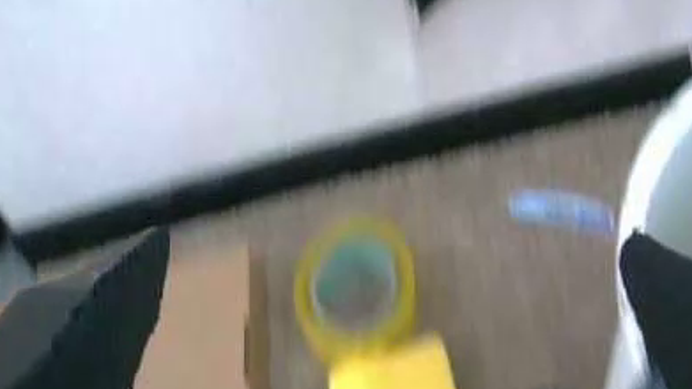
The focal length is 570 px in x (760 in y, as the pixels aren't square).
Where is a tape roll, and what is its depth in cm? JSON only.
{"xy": [354, 282], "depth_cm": 59.8}
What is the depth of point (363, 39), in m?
0.56
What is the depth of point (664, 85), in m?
0.63
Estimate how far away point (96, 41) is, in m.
0.53
